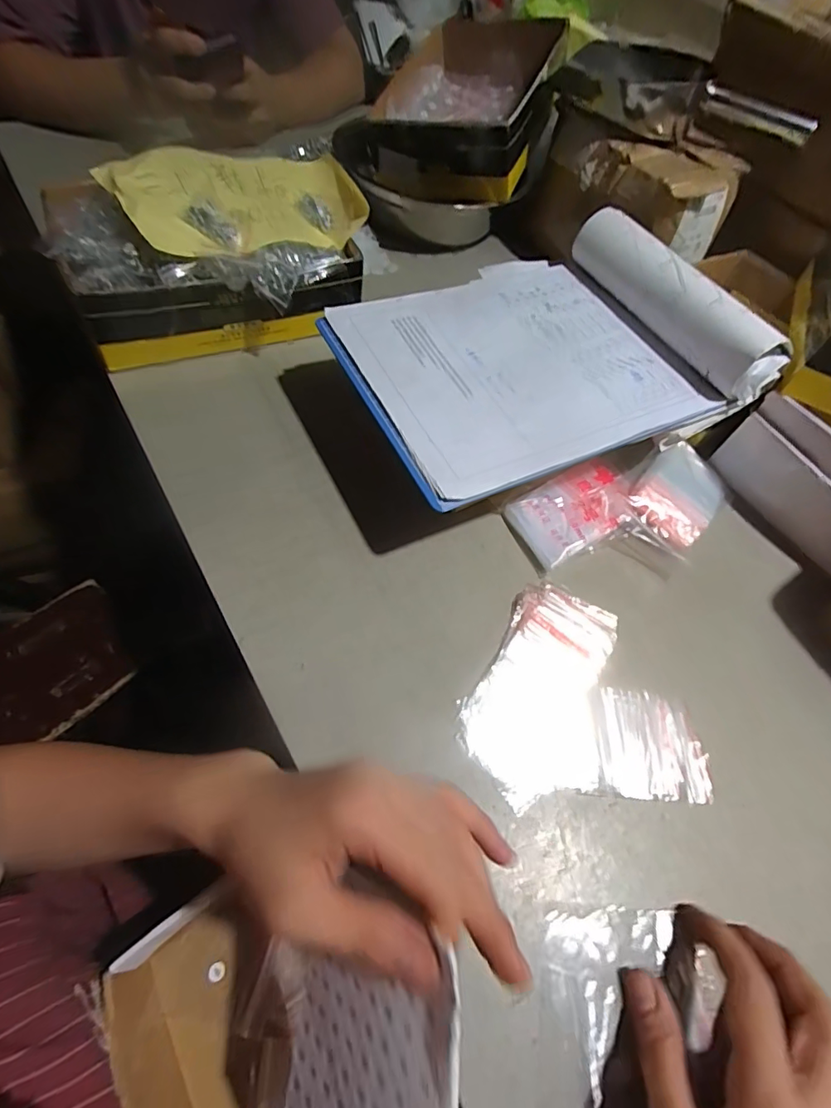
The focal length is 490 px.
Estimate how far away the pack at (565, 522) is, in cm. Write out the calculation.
Edges: (521, 542), (628, 480)
True span ≈ 10.7 cm
Span in pixels = √((628 - 521)² + (542 - 480)²) = 124 px
Depth = focal length · true span / span in pixels = 490 · 10.7 / 124 = 42.3 cm
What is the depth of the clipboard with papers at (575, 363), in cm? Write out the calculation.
Edges: (402, 461), (772, 327)
True span ≈ 32.1 cm
Span in pixels = √((772 - 402)² + (461 - 327)²) = 394 px
Depth = focal length · true span / span in pixels = 490 · 32.1 / 394 = 39.9 cm
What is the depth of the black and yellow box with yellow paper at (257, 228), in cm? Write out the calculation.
Edges: (104, 345), (348, 246)
True span ≈ 25.5 cm
Span in pixels = √((348 - 104)² + (345 - 246)²) = 263 px
Depth = focal length · true span / span in pixels = 490 · 25.5 / 263 = 47.5 cm
